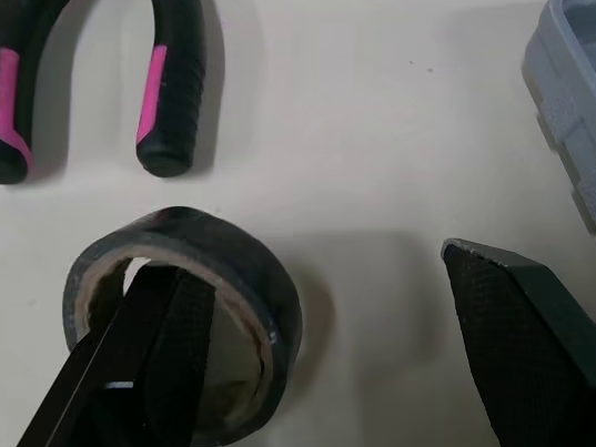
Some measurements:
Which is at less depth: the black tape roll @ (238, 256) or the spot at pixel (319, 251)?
The black tape roll @ (238, 256).
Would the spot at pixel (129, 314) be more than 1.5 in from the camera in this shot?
Yes.
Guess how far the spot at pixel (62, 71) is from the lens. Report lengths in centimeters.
12.2 cm.
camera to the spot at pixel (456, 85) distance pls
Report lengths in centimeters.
12.8 cm.
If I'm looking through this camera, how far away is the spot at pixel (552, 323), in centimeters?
6.3 cm.
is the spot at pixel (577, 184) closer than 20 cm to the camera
Yes.
